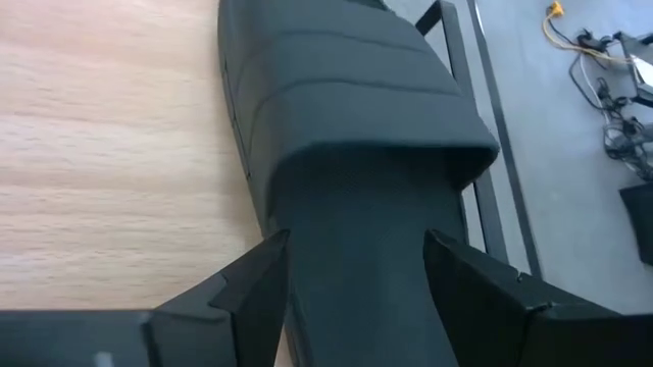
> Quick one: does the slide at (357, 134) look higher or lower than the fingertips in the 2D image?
higher
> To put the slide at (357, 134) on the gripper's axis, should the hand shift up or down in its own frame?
up
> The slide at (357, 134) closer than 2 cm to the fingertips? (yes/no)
no
